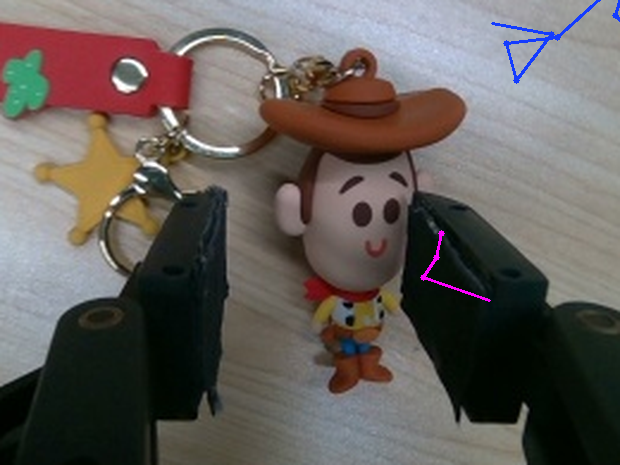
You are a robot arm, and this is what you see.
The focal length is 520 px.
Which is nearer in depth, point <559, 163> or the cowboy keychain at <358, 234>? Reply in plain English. the cowboy keychain at <358, 234>
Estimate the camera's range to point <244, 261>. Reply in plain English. 12.5 cm, roughly.
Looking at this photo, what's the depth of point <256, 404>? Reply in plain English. It's roughly 12.9 cm from the lens.
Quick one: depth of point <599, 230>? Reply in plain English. Somewhere near 14.2 cm.
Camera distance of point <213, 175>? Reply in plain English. Its depth is about 12.1 cm.
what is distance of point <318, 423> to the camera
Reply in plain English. 13.3 cm or so.
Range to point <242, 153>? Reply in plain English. I'd estimate 12.0 cm.
